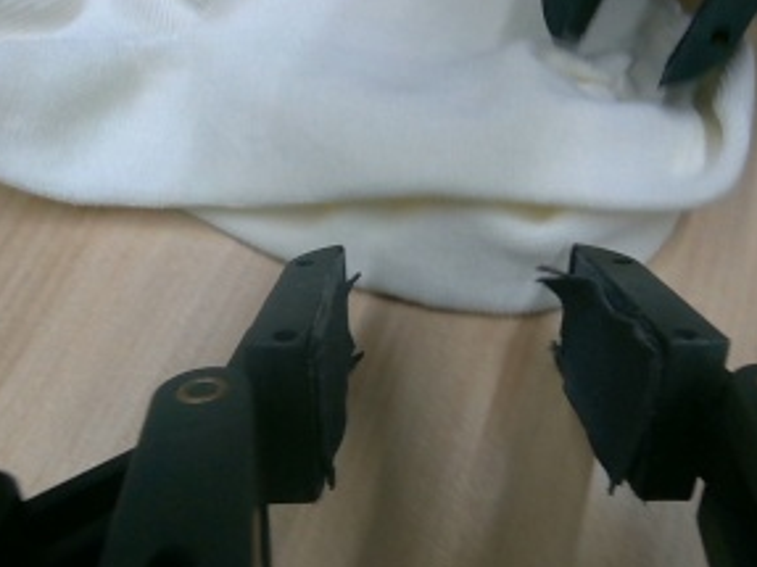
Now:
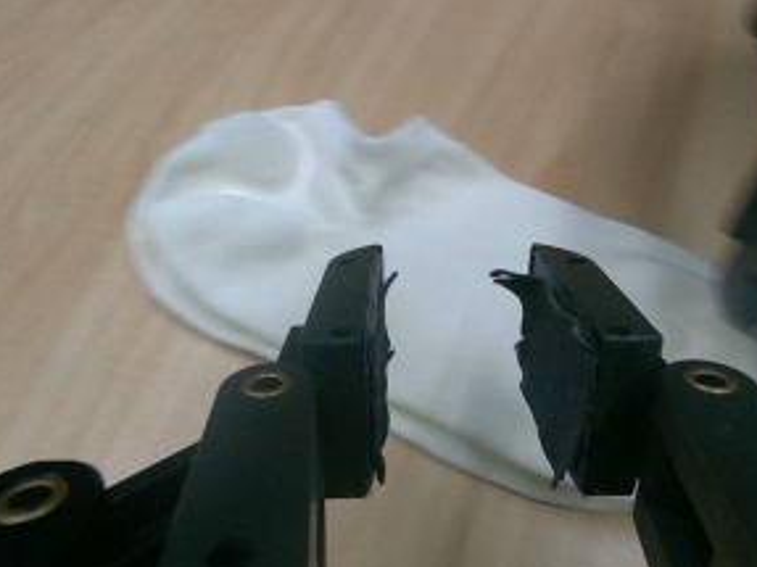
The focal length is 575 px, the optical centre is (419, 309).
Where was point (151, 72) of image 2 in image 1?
out of view
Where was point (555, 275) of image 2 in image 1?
on the gripper
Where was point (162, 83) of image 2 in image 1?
out of view
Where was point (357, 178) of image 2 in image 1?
out of view
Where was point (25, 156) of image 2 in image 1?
out of view
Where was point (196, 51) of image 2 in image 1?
out of view
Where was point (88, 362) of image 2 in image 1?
out of view
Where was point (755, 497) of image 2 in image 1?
on the gripper
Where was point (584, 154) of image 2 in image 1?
out of view
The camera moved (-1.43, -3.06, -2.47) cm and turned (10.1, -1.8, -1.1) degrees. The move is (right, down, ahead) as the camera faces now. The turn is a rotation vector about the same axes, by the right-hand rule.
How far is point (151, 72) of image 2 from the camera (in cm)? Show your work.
In image 1: out of view, so can't triangulate
Estimated depth ≈ 22.9 cm
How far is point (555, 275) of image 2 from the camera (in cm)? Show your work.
In image 1: it moves with the camera, so can't triangulate
Estimated depth ≈ 8.4 cm
